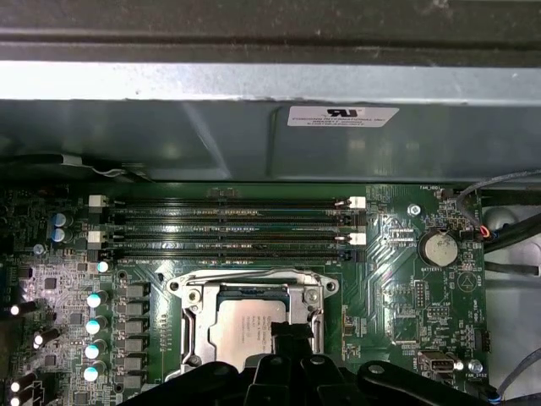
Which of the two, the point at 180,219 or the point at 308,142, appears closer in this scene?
the point at 308,142

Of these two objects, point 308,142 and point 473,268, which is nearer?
point 308,142

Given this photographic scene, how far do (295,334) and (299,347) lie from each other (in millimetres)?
13

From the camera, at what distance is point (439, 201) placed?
207 mm

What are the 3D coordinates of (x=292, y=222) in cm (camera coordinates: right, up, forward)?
(1.3, -0.9, 20.2)

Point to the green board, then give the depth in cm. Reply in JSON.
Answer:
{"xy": [406, 288], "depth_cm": 20.2}

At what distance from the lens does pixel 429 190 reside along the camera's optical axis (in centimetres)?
20.7

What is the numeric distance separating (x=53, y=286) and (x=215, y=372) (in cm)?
14.5

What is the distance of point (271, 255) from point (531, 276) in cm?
17.4

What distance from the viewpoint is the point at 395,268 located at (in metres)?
0.203

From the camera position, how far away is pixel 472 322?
0.202m

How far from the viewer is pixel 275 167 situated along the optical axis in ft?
0.556

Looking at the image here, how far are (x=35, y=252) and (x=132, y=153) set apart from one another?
0.331ft

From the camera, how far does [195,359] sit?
0.625 feet

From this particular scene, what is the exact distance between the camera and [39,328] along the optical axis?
0.197 metres

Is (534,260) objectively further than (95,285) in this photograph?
Yes

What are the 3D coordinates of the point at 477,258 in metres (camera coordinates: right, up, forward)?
(0.128, -0.032, 0.205)

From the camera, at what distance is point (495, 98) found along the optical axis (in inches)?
2.31
